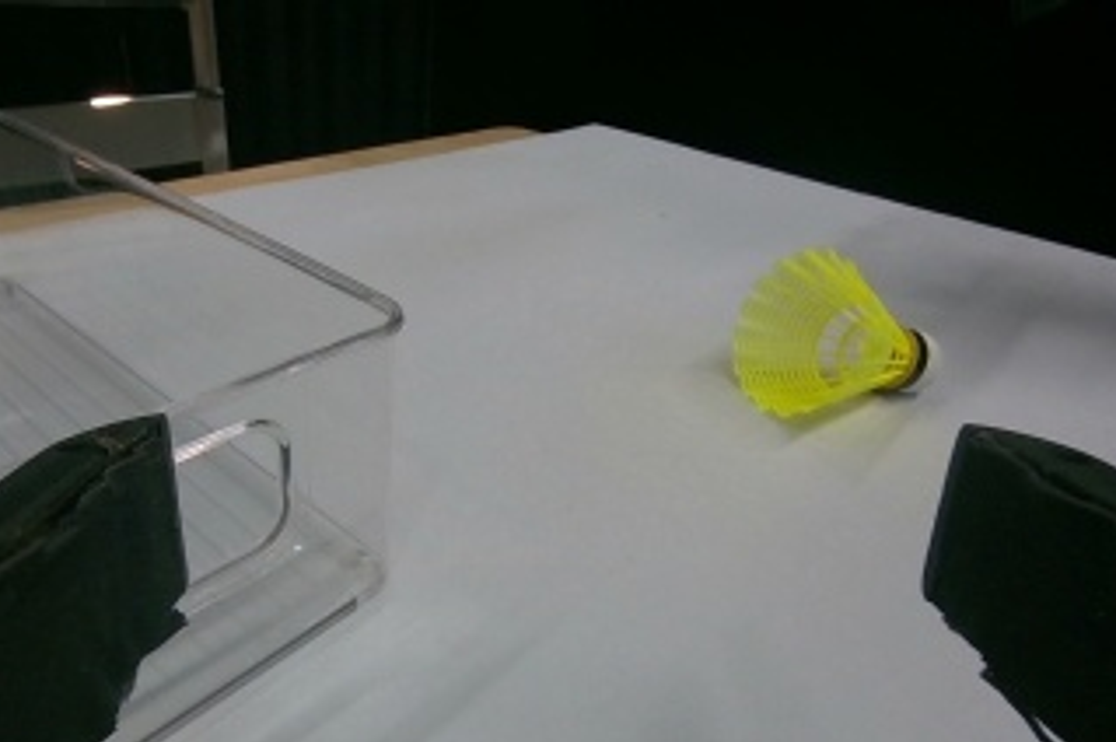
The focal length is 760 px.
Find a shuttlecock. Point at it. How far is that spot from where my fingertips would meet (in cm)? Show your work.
Where the fingertips would meet: at (547, 470), depth ~ 11.4 cm
Shuttlecock: at (820, 330), depth ~ 29.3 cm
Ahead = object depth - fingertip depth = 29.3 - 11.4 = 17.9 cm
Right of the fingertips ~ 12.1 cm
Down from the fingertips ~ -4.2 cm
Total distance = sqrt(ahead**2 + right**2 + down**2) = sqrt(17.9**2 + 12.1**2 + (-4.2)**2) = 22.0 cm
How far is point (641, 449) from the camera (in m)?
0.269
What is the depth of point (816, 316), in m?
0.292
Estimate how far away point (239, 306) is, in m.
0.207
